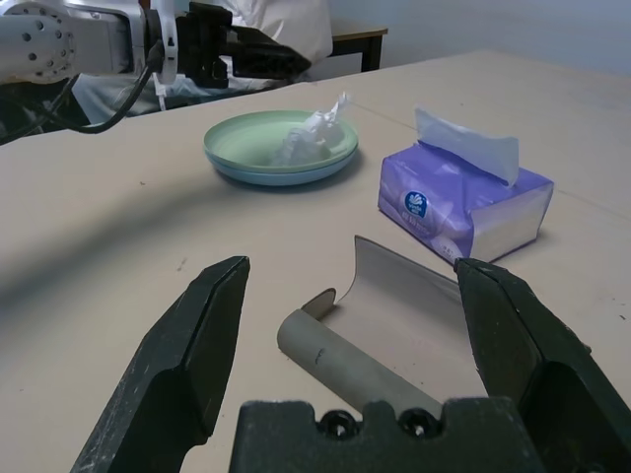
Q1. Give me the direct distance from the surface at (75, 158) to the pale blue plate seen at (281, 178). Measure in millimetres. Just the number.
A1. 293

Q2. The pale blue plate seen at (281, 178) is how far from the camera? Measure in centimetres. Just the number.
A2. 41.6

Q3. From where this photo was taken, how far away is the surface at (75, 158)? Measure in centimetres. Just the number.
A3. 50.0

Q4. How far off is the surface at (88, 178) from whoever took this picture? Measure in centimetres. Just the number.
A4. 45.4

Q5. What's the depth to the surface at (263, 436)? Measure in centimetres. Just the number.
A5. 5.7

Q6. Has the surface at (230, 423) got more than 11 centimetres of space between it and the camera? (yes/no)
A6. Yes

